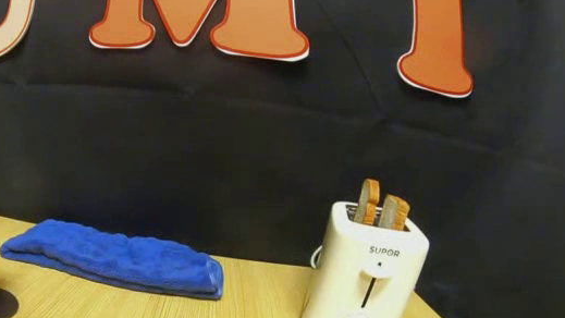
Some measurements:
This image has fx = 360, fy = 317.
1. What's the depth of the surface at [129, 37] in this frame? Don't use digits.
fifty-two centimetres
2. What's the straight distance from the surface at [69, 212] over to the surface at [356, 43]? Don't use digits.
sixty-two centimetres
3. Tell me the distance from the camera to the surface at [69, 212]. Don't use digits.
fifty-six centimetres
4. what's the real distance the surface at [395, 85] to the surface at [95, 179]
Don't use digits.
fifty-five centimetres
